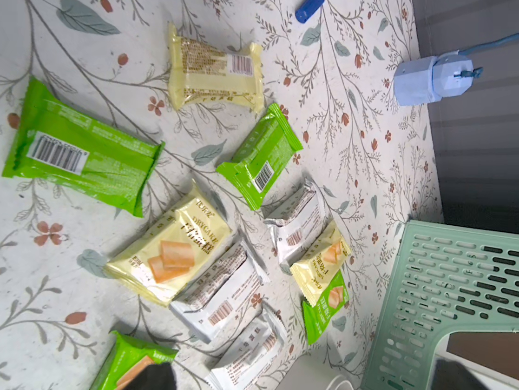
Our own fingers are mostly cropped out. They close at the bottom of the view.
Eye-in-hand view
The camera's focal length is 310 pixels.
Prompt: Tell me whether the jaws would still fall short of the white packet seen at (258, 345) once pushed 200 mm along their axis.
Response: No.

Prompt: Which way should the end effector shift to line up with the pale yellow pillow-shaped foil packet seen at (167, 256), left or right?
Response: left

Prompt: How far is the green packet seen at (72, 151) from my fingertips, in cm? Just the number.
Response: 17.9

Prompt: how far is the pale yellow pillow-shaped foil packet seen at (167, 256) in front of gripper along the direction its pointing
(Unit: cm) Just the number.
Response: 12.3

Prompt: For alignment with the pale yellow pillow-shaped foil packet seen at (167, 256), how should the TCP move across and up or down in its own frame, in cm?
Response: left 9.5; down 4.8

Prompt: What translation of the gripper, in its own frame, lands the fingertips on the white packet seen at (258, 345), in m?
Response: left 0.038; down 0.159; forward 0.143

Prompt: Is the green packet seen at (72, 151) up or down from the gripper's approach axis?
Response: up

